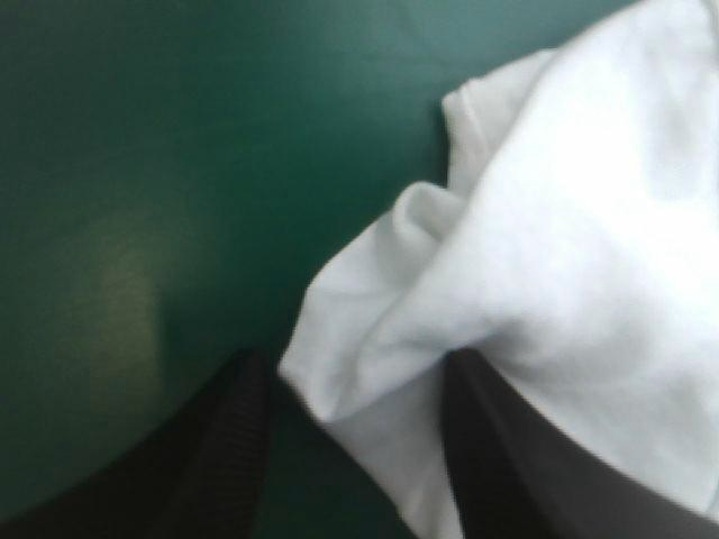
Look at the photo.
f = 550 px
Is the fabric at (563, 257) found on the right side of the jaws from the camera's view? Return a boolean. true
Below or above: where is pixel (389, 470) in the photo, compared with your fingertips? below
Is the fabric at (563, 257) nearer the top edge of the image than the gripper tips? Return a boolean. true
